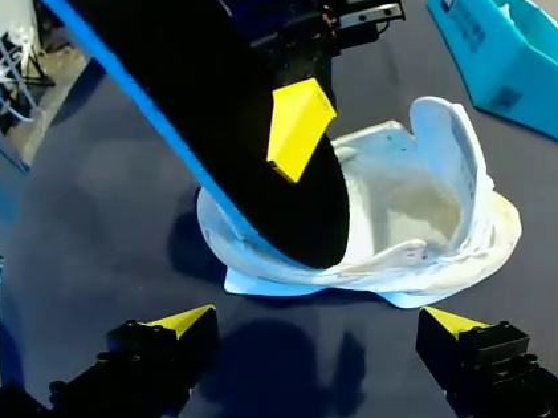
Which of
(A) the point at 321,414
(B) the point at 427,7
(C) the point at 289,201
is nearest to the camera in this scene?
(C) the point at 289,201

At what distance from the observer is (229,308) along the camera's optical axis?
8.82 inches

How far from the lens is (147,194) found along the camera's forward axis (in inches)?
10.41

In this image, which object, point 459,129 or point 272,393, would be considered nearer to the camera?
point 459,129

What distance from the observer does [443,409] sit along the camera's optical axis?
18.0 centimetres

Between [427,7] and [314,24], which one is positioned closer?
[314,24]

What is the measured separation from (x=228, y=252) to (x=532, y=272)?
341mm

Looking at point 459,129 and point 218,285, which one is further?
point 218,285

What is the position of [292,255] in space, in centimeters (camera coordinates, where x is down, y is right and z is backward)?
(1.8, 0.5, -11.0)

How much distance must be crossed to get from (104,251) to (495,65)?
1.733ft

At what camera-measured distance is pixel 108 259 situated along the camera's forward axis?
0.238m

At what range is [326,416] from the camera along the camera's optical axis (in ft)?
0.612

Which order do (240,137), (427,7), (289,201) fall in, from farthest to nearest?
(427,7), (289,201), (240,137)

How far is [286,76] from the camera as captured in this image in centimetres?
11.4

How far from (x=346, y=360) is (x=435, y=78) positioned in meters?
0.395

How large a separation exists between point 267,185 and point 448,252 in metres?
0.113

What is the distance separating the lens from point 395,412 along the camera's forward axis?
0.604 feet

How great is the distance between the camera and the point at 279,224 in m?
0.105

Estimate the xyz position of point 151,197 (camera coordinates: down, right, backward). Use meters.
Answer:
(-0.012, -0.130, -0.263)

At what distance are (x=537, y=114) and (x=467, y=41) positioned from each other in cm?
16.9

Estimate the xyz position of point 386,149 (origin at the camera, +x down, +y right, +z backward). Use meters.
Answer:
(-0.038, 0.068, -0.165)

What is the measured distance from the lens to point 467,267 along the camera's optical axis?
0.586 ft

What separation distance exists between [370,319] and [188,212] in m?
0.191
